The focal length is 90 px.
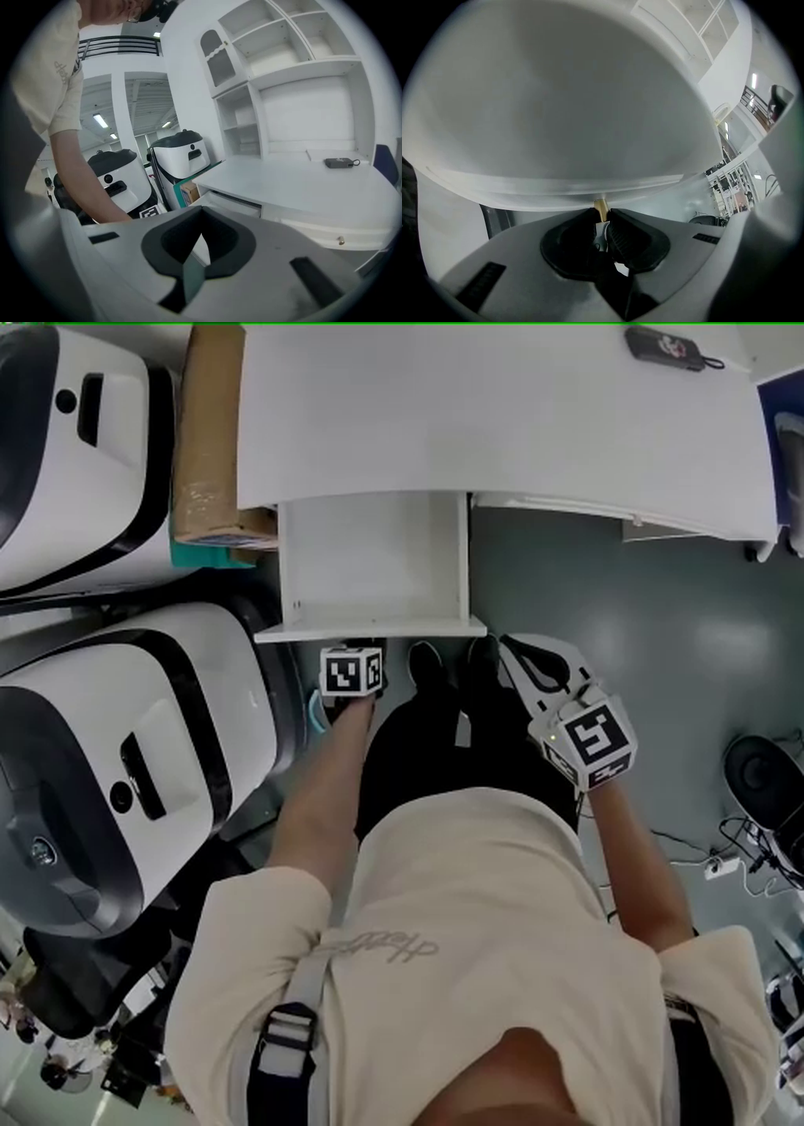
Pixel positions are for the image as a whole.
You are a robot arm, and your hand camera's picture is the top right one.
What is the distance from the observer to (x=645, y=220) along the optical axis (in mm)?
64

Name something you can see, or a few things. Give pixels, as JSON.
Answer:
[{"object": "small brass knob", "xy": [600, 206]}]
